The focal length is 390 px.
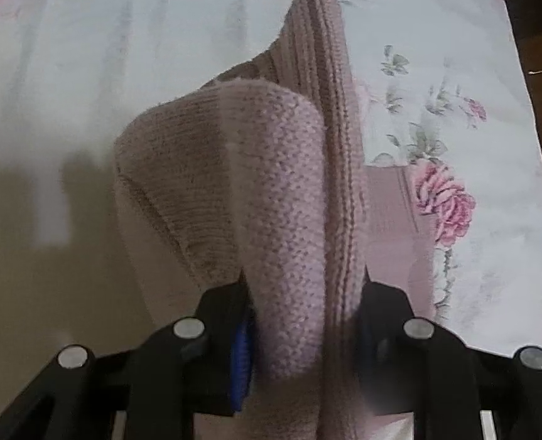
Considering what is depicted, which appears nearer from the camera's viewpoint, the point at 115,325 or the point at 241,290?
the point at 241,290

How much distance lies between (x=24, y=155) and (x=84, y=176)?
0.158 feet

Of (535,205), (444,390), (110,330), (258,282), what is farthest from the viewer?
(535,205)

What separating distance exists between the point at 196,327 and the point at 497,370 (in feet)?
0.228

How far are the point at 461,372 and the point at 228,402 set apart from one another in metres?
0.047

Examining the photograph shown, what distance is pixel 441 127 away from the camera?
1.459 ft

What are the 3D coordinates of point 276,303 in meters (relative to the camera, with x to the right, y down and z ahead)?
(0.001, 0.022, 0.098)

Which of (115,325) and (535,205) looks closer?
(115,325)

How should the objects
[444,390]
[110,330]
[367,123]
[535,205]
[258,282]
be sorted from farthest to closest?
[535,205], [367,123], [110,330], [258,282], [444,390]

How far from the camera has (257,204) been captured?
100 mm

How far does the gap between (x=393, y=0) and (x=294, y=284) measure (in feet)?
1.514

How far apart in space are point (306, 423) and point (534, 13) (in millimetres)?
1907

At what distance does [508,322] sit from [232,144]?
0.591 metres

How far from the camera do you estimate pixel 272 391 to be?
0.097 m

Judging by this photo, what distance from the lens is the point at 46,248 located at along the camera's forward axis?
0.236 metres

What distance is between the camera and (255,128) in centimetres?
9.9

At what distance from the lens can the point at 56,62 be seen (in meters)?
0.240

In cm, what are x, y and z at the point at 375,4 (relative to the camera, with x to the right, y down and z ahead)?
(12.4, -25.9, 40.0)

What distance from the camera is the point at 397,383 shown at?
0.260 feet

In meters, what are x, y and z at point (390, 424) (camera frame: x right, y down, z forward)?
(0.122, 0.227, 0.362)

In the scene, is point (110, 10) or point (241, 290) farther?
point (110, 10)

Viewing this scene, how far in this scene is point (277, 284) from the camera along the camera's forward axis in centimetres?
9.8

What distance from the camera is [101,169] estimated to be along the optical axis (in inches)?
10.24
